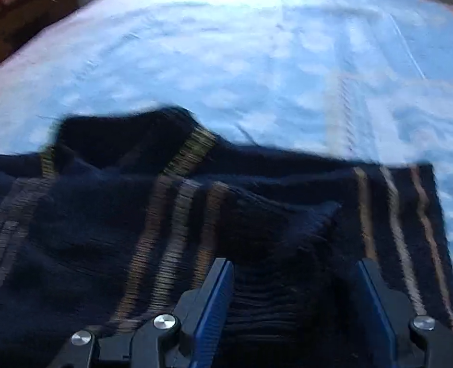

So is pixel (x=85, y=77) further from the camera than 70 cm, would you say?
no
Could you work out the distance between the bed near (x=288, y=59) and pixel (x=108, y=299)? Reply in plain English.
Roughly 31.3 cm.
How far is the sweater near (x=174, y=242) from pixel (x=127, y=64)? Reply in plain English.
It comes to 32.1 cm.
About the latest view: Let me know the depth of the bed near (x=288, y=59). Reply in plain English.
The camera is 32.7 cm from the bed near (x=288, y=59).
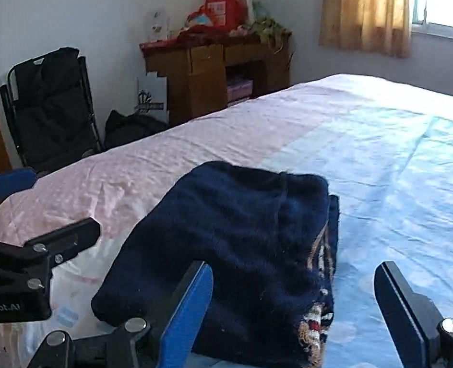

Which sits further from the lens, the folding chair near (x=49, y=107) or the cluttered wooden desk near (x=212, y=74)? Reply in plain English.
My answer is the cluttered wooden desk.
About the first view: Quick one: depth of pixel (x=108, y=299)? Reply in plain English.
Estimated at 14.0 cm.
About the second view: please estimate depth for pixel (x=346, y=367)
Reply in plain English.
I'd say 19.8 cm.
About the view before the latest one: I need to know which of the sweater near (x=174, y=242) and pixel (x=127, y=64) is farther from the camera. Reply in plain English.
Farther: pixel (x=127, y=64)
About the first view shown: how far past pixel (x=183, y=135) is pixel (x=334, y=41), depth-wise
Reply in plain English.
16.9 cm more distance.
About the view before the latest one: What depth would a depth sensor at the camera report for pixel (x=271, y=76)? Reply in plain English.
That's 30.0 cm.
